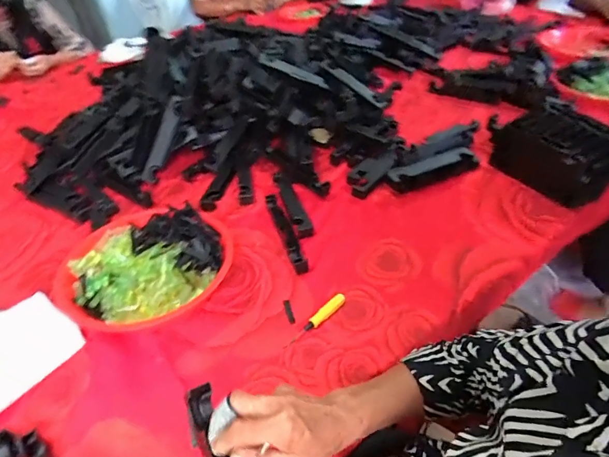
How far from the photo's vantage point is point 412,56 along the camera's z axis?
1.304 metres

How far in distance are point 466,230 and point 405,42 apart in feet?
2.926

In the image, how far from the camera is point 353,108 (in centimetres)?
94.6

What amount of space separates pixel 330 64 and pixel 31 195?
76.7 centimetres

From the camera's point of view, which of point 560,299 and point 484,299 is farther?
point 560,299

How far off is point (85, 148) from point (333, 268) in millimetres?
635

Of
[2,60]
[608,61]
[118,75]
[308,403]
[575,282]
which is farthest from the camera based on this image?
[2,60]

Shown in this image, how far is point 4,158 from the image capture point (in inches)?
41.67

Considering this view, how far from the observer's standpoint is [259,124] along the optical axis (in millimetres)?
922

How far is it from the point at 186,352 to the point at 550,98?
37.74 inches

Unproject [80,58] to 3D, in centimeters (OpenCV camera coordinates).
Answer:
(-103.8, -78.6, 184.1)

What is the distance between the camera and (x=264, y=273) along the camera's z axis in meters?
0.681

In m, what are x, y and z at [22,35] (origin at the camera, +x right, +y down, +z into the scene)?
(-1.181, -0.808, 1.665)

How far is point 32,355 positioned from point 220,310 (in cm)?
25.8

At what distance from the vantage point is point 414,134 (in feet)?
3.318

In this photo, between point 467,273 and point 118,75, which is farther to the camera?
point 118,75

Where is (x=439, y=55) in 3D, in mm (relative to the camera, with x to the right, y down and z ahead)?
(434, -556, 1280)

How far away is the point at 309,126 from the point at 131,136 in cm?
40.5

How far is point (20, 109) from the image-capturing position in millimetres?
1362

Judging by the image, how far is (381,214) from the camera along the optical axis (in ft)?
2.478

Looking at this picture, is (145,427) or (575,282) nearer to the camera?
(145,427)

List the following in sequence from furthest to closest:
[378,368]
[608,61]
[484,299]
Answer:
[608,61] → [484,299] → [378,368]

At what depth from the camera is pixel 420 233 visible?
0.715 meters
